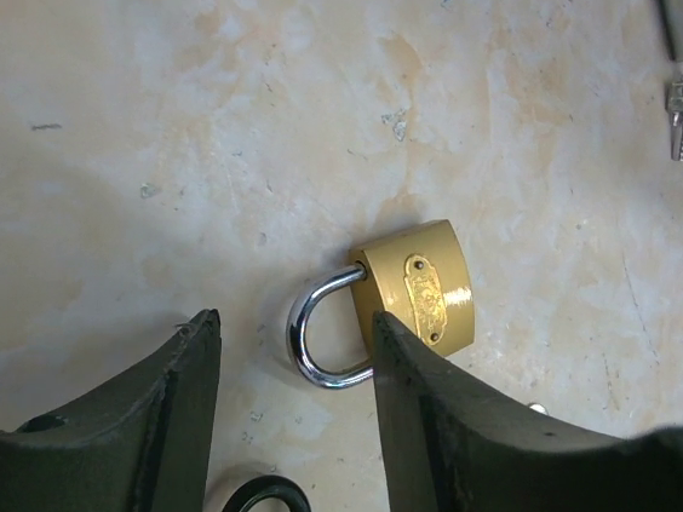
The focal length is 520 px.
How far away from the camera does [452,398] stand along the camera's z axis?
0.087 meters

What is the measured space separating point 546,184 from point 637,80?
0.297 feet

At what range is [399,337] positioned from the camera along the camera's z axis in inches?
4.79

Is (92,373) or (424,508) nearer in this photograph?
(424,508)

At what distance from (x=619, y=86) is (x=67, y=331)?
273 mm

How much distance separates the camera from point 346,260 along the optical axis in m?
0.185

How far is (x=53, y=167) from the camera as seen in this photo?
135 mm

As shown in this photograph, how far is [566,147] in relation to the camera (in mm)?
249

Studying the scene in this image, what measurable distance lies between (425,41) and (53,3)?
0.131m

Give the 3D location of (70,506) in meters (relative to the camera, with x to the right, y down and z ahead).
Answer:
(-0.028, 0.026, 0.052)

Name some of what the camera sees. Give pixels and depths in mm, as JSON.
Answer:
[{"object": "brass padlock", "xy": [415, 298], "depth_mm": 180}]

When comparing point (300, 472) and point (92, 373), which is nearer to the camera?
point (92, 373)

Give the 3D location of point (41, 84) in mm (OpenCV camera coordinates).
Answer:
(-80, -46, 133)

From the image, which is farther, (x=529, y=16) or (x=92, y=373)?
(x=529, y=16)

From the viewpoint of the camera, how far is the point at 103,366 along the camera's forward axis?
14.2 cm

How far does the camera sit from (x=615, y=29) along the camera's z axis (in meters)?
0.270

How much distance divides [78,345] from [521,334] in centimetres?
17.8

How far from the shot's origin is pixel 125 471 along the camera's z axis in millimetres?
64
